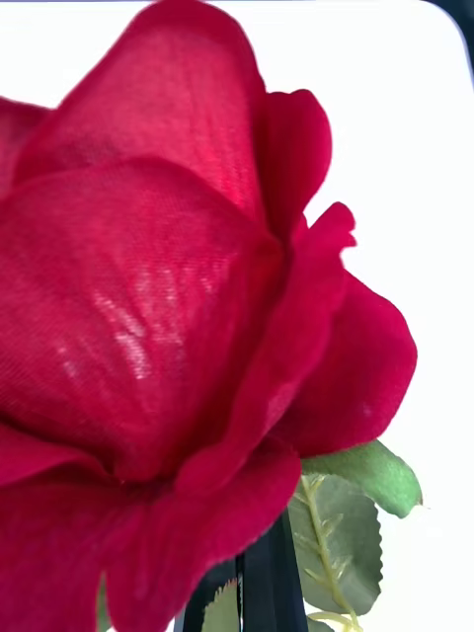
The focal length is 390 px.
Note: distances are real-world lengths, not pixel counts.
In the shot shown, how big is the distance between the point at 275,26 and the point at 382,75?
11.0cm

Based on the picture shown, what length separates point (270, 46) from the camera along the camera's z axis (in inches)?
13.09

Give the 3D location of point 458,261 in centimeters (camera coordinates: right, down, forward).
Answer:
(21.9, -5.4, 37.3)

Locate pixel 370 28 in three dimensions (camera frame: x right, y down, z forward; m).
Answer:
(0.130, -0.271, 0.360)

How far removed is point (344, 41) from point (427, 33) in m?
0.10

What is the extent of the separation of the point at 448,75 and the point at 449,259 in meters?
0.18

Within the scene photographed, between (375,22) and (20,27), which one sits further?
(375,22)

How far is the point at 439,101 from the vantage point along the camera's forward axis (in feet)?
1.24

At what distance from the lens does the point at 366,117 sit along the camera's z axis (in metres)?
0.35

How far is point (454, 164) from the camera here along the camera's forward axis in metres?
0.38

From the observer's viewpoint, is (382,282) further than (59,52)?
Yes

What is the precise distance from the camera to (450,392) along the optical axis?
0.36 meters

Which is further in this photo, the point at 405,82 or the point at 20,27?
the point at 405,82

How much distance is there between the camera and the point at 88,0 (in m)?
0.30

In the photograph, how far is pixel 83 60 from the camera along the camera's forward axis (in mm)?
293

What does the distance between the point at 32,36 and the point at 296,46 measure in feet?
0.70

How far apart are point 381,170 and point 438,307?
0.14 metres

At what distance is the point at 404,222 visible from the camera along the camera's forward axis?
360 millimetres

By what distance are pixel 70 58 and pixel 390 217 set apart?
29.5 cm

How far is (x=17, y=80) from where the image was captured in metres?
0.28

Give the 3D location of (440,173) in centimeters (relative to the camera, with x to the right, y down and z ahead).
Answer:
(20.2, -14.0, 37.3)
